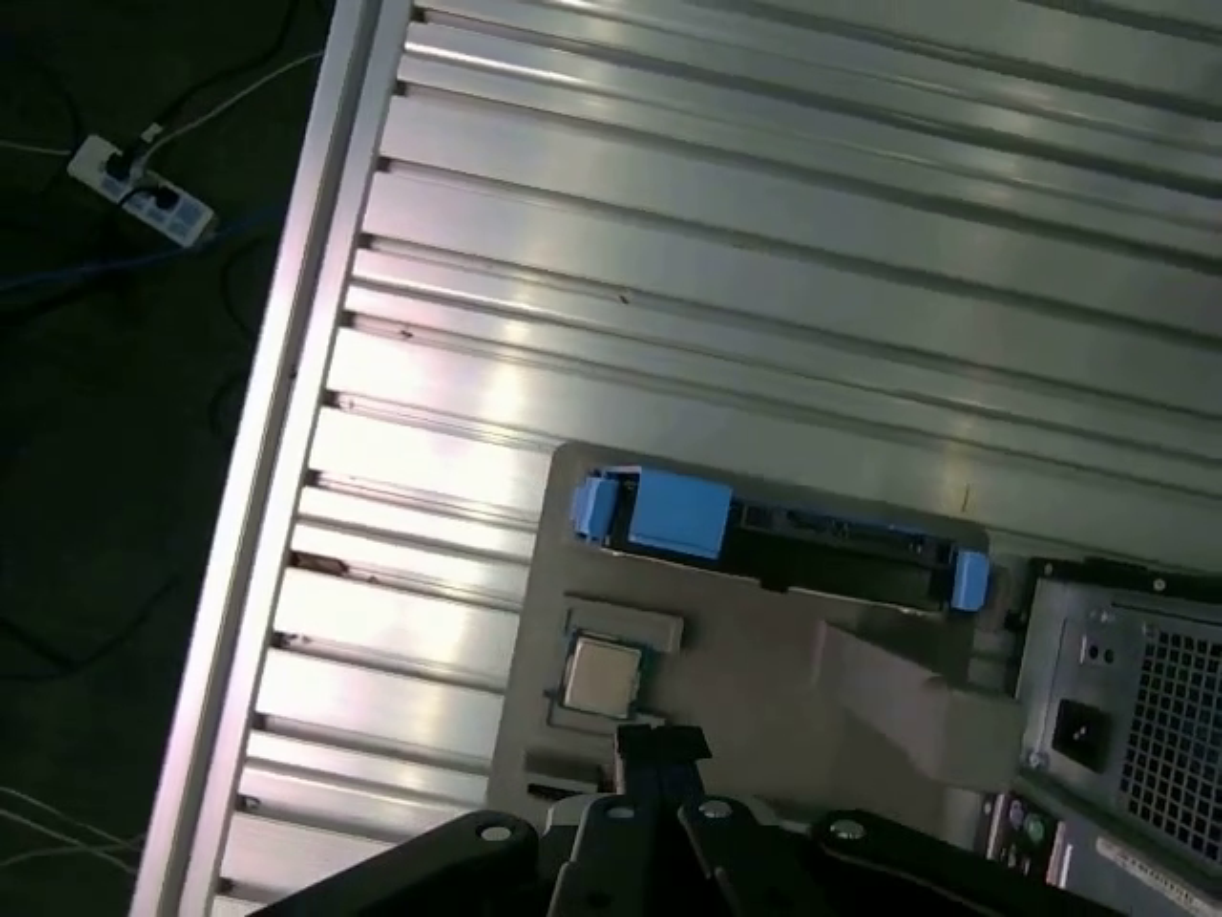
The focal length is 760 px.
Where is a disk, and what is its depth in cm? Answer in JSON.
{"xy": [659, 511], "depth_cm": 21.2}
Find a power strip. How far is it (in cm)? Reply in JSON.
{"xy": [146, 182], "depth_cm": 116.8}
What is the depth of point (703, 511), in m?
0.212
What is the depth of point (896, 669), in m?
0.272
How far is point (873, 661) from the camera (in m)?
0.296
